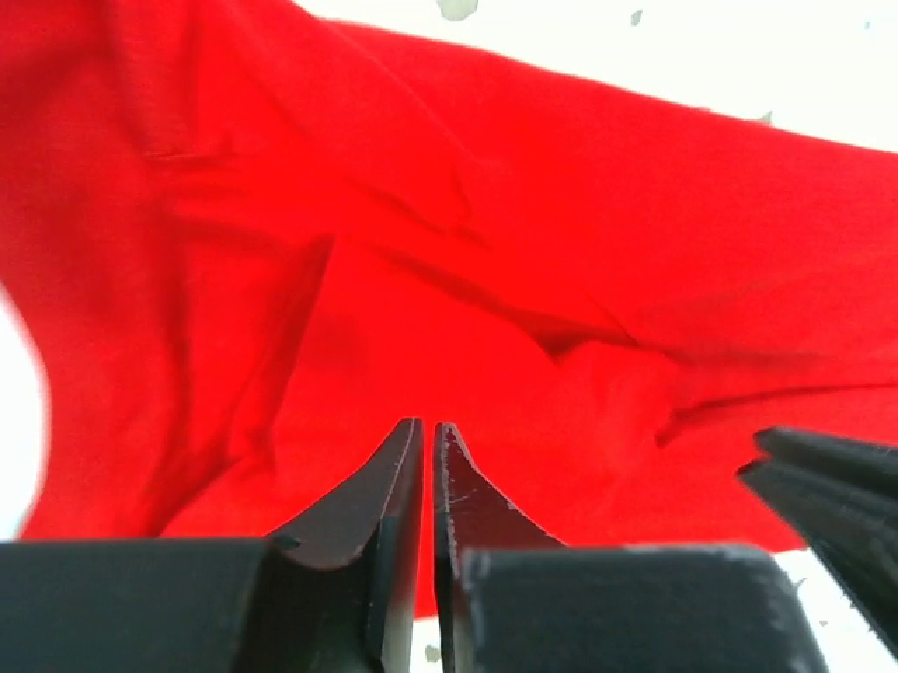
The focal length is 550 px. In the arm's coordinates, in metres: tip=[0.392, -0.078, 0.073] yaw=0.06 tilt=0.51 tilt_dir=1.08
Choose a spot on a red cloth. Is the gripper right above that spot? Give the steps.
Red cloth: at (291, 232)
Going straight down, the gripper lands at: (386, 341)
Offset right in the picture ~ -0.029 m
Offset up in the picture ~ 0.043 m
Picture right, in the arm's axes = (cos(yaw), sin(yaw)) = (cos(0.06), sin(0.06)) = (0.998, 0.060)
Picture up, in the arm's axes = (-sin(yaw), cos(yaw)) = (-0.060, 0.998)
Move = offset right * picture right + offset up * picture up = -0.029 * (0.998, 0.060) + 0.043 * (-0.060, 0.998) = (-0.032, 0.041) m
Goal = tip + move = (0.392, -0.078) + (-0.032, 0.041) = (0.360, -0.037) m
Length of the move = sqrt((-0.032)**2 + 0.041**2) = 0.052 m
Lined up (within 0.02 m)? 0.052 >= 0.02, so no
